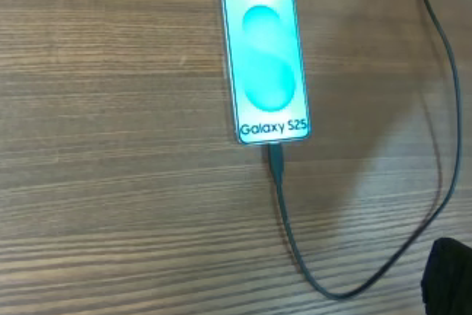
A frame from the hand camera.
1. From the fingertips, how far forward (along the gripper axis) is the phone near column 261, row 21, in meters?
About 0.332 m
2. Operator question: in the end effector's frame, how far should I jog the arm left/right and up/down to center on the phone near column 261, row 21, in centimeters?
Right by 5.5 cm, down by 5.2 cm
